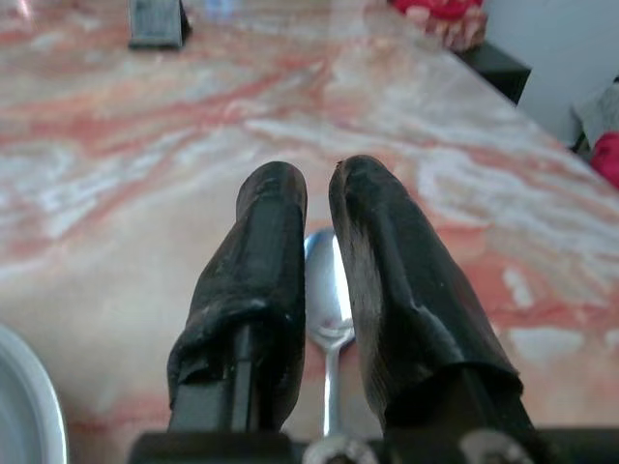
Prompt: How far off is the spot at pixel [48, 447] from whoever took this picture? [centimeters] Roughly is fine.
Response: 11 cm

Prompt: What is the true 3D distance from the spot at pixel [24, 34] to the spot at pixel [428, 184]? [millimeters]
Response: 551 mm

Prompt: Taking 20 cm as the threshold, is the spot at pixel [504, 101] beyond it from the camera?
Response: yes

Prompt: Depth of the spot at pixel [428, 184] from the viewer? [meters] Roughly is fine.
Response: 0.27 m

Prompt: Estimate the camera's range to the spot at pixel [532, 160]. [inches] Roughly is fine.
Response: 12 in

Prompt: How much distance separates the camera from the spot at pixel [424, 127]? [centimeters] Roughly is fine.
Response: 33 cm

